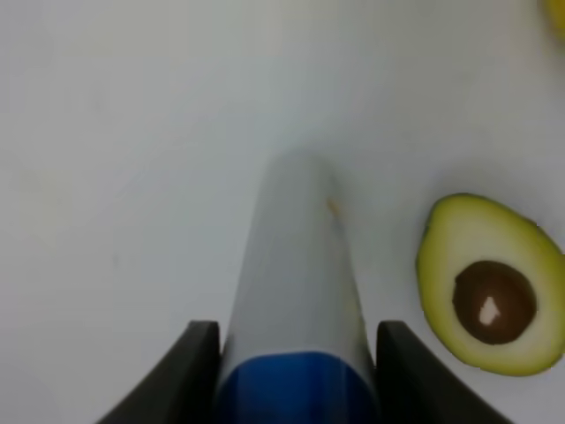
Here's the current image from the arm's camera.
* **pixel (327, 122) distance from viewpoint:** 26 centimeters
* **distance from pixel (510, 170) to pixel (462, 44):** 7 centimeters
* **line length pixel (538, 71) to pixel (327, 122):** 10 centimeters
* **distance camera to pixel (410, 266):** 29 centimeters
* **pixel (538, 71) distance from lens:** 25 centimeters
